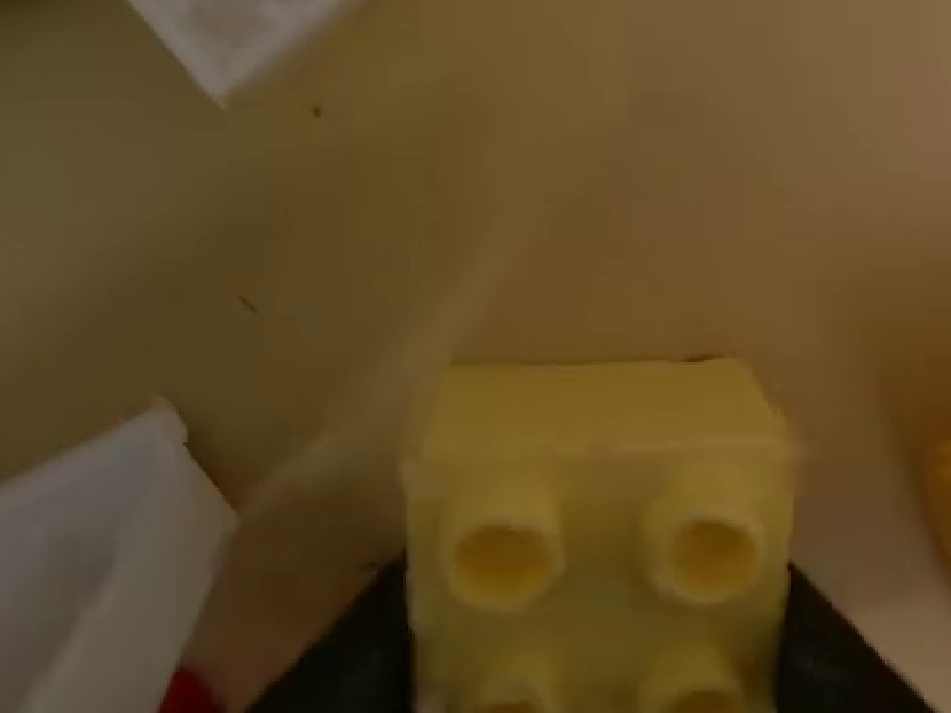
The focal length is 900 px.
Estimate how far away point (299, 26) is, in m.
0.071
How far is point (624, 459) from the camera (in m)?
0.073
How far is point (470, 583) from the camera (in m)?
0.072
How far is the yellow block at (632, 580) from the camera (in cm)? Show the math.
Physical size ≈ 3.2 cm
Edge pixels: (409, 586), (787, 576)
Size in the image = √((787 − 409)² + (586 − 576)²) = 378 px
Depth = focal length × physical size / size in the image = 900 × 3.2 / 378 = 7.6 cm
